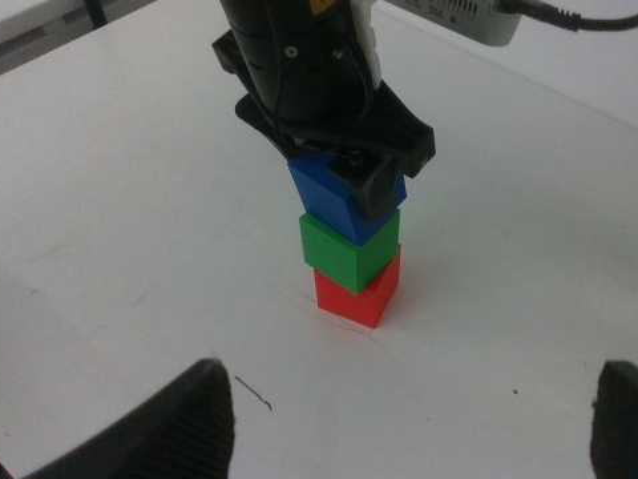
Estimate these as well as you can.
[request] The gripper tips — how far from the green cube at x=350, y=264 in m? Digits only.
[reply] 0.295
